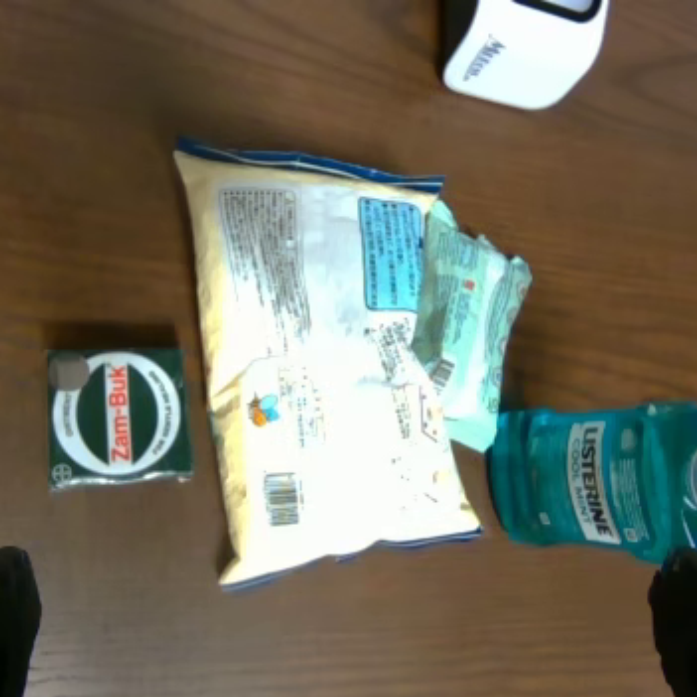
Right or left: which way to slide the gripper toward the white barcode label at x=282, y=497?
=> Left.
My fingers vs the small packet at x=477, y=284: how far apart, left to right (cm)?
=> Right: 7.7 centimetres.
How far is it, along the gripper's heading, from the fingertips to the white barcode label at x=282, y=497 (cm)?
=> 17.0 centimetres.
How far forward must the end effector still travel before its fingertips come level with the small packet at x=477, y=284 (cm)?
=> 27.1 centimetres.
